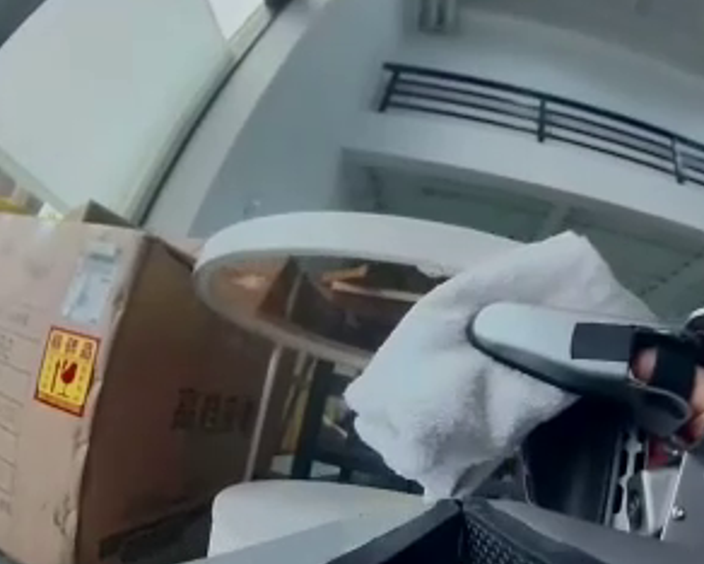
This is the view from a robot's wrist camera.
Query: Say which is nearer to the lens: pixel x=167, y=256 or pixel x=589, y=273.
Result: Pixel x=589, y=273.
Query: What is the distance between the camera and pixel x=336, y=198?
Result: 3.275m.
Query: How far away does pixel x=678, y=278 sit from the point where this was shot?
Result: 3.232m.
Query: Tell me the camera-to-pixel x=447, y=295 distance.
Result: 0.188m.
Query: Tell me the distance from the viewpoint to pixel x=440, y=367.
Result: 0.176m.
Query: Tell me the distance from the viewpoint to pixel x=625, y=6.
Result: 3.311m.
